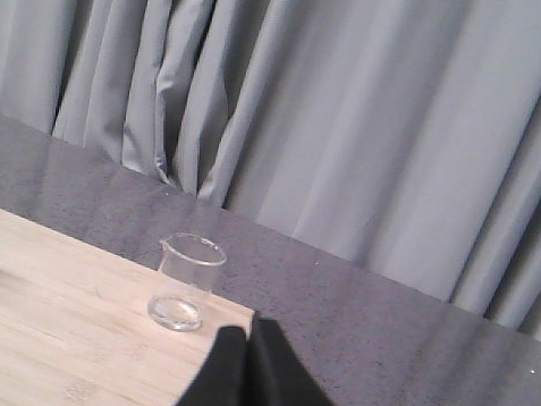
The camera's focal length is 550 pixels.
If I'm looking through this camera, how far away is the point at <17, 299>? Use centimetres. Approx. 38.3 centimetres
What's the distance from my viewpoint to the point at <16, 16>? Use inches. Approx. 32.2 inches
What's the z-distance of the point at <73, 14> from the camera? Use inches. Approx. 32.4 inches
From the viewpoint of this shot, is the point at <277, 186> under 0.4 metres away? No
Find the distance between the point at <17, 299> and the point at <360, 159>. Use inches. Approx. 19.7 inches
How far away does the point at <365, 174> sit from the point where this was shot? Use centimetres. Approx. 76.9 centimetres
